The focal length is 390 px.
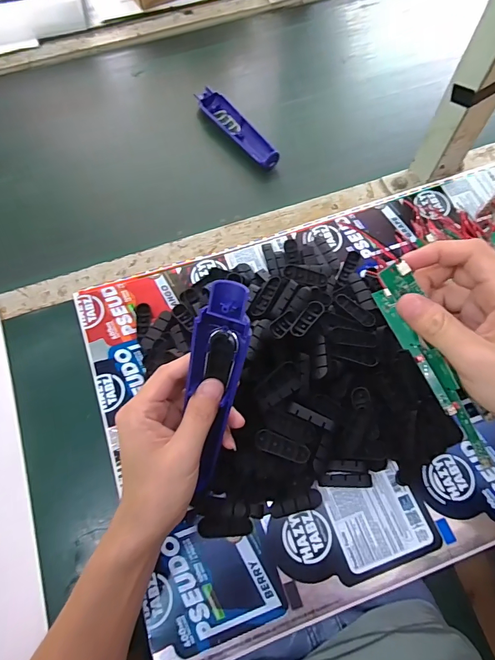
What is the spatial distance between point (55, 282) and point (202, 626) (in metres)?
0.390

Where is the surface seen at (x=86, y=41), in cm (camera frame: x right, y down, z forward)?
(-26.5, -47.6, 65.8)

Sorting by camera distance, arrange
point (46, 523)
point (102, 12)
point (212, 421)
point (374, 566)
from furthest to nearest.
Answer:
1. point (102, 12)
2. point (46, 523)
3. point (374, 566)
4. point (212, 421)

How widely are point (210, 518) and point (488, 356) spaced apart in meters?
0.259

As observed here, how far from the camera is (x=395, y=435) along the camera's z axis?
373 millimetres

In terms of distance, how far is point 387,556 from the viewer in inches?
13.44

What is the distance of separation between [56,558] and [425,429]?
370 millimetres

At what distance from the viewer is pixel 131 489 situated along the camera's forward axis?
28.3cm

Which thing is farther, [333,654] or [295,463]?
[333,654]

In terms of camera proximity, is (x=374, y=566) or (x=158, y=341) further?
(x=158, y=341)

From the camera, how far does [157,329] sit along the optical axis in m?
0.418

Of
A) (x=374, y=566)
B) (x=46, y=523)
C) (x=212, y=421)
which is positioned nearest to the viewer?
(x=212, y=421)

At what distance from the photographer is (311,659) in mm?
430

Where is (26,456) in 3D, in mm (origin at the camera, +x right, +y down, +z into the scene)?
(-225, 129, 399)

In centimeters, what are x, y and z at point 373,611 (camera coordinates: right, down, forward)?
(14.8, 33.1, 45.8)

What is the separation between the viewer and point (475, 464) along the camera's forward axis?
37.2cm

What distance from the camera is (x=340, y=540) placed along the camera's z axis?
34.8 centimetres

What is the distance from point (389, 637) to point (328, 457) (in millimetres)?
258

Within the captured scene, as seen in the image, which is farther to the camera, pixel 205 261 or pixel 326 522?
pixel 205 261

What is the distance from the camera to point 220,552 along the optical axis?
0.347 m

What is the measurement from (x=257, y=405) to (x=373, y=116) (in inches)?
23.35

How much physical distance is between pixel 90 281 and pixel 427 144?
1.450 ft

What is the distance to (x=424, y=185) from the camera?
50.8 centimetres
